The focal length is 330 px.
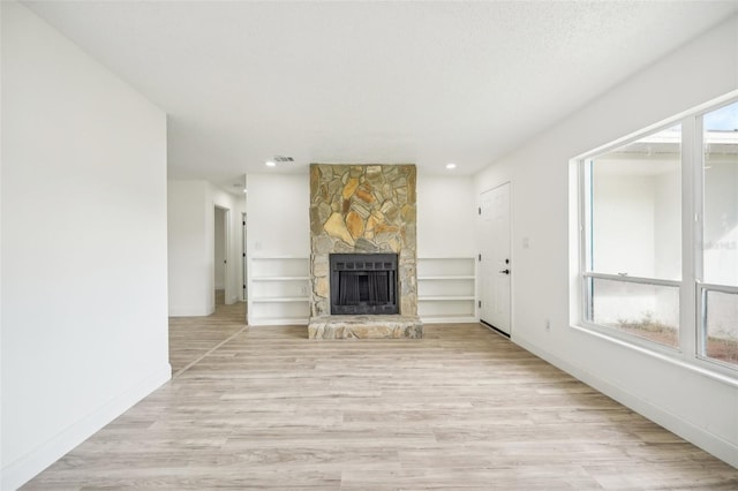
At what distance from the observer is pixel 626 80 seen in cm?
238

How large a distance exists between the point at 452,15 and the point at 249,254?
4.45 metres

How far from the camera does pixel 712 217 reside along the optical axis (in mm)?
1979

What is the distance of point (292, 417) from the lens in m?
2.30

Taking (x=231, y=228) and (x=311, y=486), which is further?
(x=231, y=228)

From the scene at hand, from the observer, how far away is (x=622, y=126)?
247 centimetres

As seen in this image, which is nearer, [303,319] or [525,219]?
[525,219]

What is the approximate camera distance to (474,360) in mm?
3494

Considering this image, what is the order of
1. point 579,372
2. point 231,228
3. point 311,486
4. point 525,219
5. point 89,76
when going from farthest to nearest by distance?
point 231,228 → point 525,219 → point 579,372 → point 89,76 → point 311,486

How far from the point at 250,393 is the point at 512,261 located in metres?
3.38

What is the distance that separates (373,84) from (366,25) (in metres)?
0.62

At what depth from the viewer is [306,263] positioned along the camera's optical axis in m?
5.34

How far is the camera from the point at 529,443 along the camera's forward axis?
1.99 metres

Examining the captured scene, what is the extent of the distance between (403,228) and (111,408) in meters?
3.65

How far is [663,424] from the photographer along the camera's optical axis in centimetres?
214

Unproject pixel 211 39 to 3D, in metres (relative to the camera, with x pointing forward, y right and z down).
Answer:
(1.89, -0.91, -1.19)

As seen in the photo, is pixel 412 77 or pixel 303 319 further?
pixel 303 319

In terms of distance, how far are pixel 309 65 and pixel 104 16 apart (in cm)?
109

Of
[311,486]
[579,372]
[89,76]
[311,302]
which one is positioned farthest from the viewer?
[311,302]

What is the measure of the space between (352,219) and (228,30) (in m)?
3.05

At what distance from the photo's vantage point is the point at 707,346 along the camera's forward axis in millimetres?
2000

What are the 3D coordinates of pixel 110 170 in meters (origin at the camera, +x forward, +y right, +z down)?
(2.26, -1.79, -0.52)

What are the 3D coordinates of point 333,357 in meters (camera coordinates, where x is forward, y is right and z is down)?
(3.59, -0.39, 1.23)
